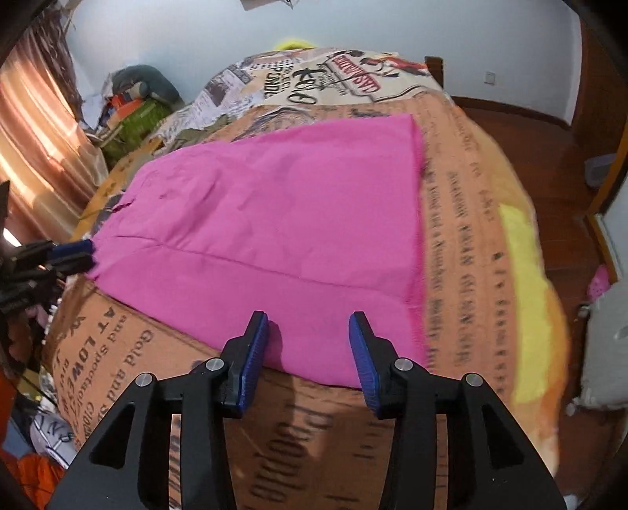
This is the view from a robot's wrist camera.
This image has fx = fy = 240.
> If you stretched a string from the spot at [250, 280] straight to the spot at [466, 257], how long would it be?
They're about 146 mm apart.
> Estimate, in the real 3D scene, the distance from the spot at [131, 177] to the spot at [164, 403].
608 mm or so.
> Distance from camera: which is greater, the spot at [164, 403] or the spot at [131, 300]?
The spot at [131, 300], by depth.
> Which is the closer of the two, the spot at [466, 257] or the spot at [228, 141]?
The closer one is the spot at [466, 257].
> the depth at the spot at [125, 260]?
It's about 148 mm away.
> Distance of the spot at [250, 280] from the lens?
About 137 mm from the camera.
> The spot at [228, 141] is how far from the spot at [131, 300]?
It comes to 264 mm.
